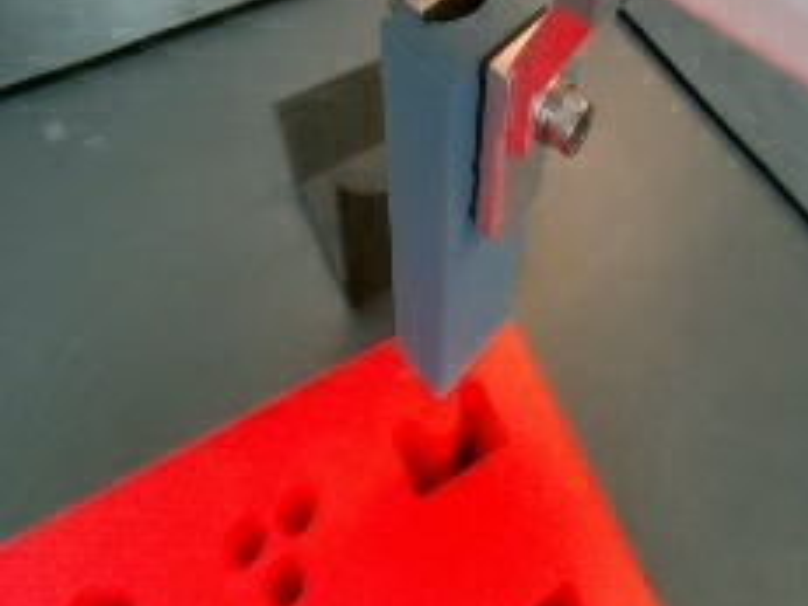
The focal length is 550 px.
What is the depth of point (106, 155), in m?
0.359
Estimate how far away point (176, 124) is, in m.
0.376
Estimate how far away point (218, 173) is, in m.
0.357
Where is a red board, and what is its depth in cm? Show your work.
Pixel: (362, 548)
Edge pixels: (43, 527), (617, 527)
Apparent size = 617 − 43 = 574 px
Real size ≈ 22.1 cm
Depth = focal length × real size ÷ apparent size = 550 × 22.1 ÷ 574 = 21.2 cm
